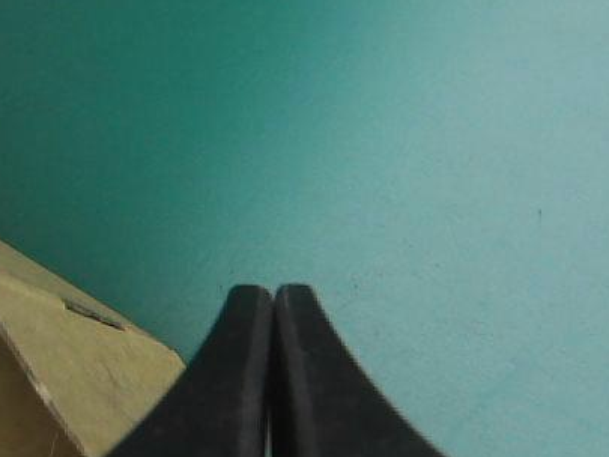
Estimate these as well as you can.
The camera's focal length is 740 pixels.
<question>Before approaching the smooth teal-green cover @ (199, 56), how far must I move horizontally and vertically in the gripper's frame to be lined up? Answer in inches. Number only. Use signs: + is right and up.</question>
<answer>-1.8, -1.9</answer>
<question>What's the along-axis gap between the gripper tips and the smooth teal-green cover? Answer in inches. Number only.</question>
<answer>15.2</answer>
